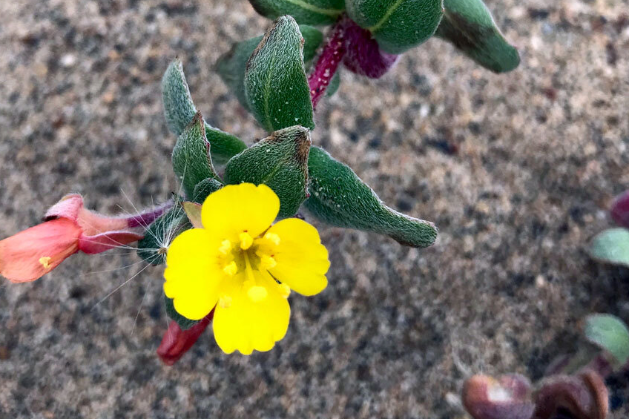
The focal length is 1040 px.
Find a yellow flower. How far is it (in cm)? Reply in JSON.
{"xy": [244, 268], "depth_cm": 9.3}
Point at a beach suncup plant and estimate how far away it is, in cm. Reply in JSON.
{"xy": [300, 63], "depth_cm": 9.2}
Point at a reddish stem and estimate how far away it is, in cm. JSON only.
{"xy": [337, 30], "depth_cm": 11.0}
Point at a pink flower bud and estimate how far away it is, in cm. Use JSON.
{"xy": [67, 237], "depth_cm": 9.4}
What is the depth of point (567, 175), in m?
0.131
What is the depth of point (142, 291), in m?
0.125
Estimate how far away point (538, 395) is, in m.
0.115
